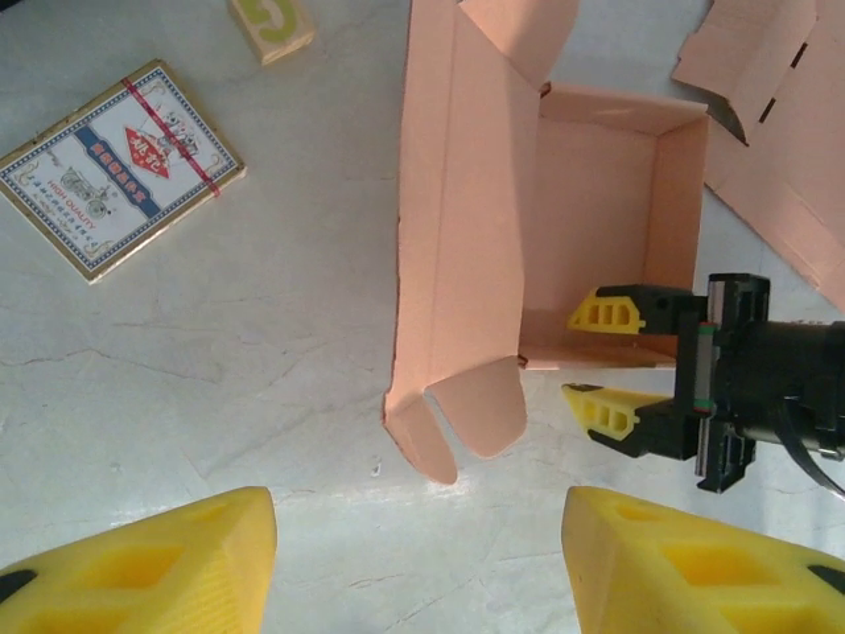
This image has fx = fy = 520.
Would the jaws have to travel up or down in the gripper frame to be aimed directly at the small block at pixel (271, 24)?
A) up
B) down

A

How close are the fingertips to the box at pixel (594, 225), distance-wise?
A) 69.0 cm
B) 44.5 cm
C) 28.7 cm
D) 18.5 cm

C

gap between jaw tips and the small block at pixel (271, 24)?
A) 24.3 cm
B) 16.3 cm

A

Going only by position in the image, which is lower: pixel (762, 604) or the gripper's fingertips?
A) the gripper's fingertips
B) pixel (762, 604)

B

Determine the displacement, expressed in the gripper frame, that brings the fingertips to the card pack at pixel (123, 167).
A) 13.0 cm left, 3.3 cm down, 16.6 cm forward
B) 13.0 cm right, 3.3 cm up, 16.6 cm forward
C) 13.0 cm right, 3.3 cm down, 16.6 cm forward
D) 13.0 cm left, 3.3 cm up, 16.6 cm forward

D

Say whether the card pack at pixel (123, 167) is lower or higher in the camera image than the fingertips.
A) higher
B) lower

A

